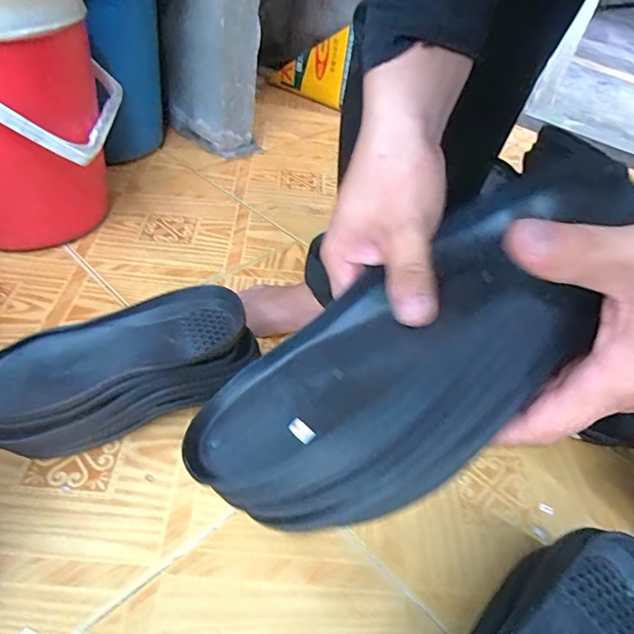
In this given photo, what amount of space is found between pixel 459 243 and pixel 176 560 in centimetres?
34.2

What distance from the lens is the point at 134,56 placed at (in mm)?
810

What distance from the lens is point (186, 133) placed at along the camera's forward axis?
993 mm

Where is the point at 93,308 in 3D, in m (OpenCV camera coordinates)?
(-0.298, -0.010, 0.597)

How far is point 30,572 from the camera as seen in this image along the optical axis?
35.2 centimetres

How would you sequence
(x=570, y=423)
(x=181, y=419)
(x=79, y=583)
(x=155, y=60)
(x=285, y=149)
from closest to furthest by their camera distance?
(x=570, y=423) → (x=79, y=583) → (x=181, y=419) → (x=155, y=60) → (x=285, y=149)

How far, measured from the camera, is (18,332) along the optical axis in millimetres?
547

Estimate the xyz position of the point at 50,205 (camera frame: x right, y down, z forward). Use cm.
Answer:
(-40.5, -16.7, 68.7)

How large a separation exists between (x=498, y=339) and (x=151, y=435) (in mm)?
373

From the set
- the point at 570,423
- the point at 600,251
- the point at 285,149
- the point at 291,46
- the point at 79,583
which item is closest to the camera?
the point at 600,251

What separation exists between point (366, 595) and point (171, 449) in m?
0.230

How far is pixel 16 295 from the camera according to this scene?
58.8 cm

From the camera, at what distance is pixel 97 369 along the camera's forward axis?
0.434 metres

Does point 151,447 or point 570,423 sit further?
point 151,447

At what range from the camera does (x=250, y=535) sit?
0.404 meters

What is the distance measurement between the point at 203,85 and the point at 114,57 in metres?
0.197

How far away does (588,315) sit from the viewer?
0.230m

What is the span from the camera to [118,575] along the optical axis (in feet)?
1.192

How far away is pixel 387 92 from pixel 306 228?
0.542 m

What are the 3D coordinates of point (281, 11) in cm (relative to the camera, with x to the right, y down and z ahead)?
(-10.7, -84.6, 136.5)

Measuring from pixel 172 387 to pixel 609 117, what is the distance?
6.963ft

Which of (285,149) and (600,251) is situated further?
(285,149)
